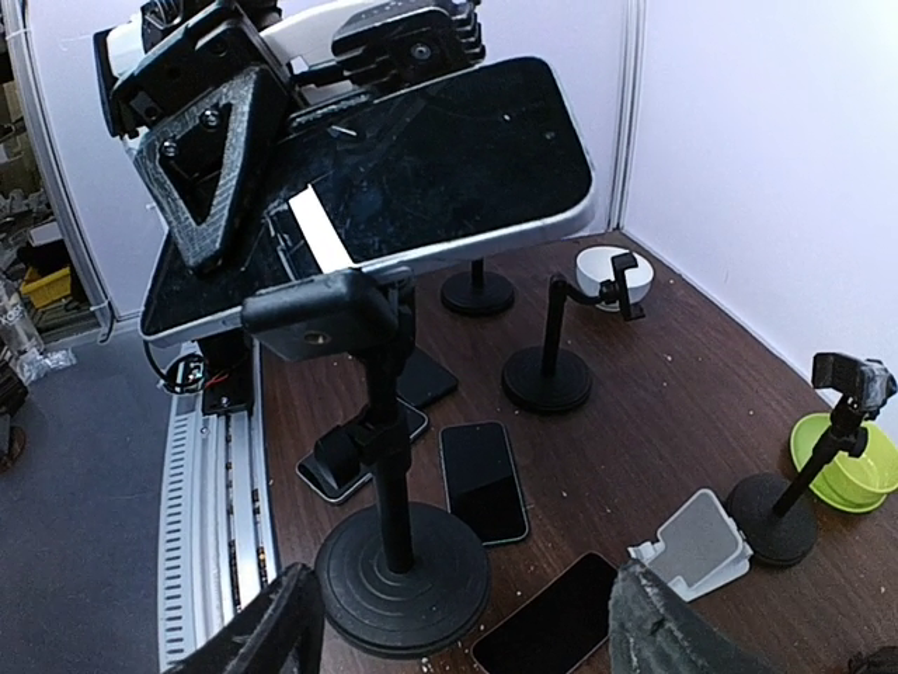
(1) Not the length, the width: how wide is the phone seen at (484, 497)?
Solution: 7.2 cm.
